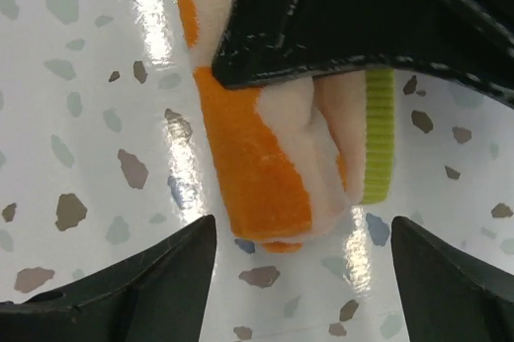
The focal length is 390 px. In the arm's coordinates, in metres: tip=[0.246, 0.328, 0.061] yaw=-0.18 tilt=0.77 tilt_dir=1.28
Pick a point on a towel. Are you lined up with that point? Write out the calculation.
Towel: pixel (301, 148)
Spot straight below the gripper: (302, 226)
Error right in the picture ≈ 0.000 m
Error up in the picture ≈ 0.029 m
Picture right, in the arm's axes = (cos(yaw), sin(yaw)) = (cos(-0.18), sin(-0.18)) = (0.984, -0.179)
Picture up, in the arm's axes = (-sin(yaw), cos(yaw)) = (0.179, 0.984)
Move = error right × picture right + error up × picture up = 0.000 × (0.984, -0.179) + 0.029 × (0.179, 0.984) = (0.005, 0.029) m
Goal = tip + move = (0.246, 0.328) + (0.005, 0.029) = (0.251, 0.357) m
Distance to move = √(0.005² + 0.029²) = 0.029 m
Lined up (within 0.02 m)? 0.029 ≥ 0.02, so no
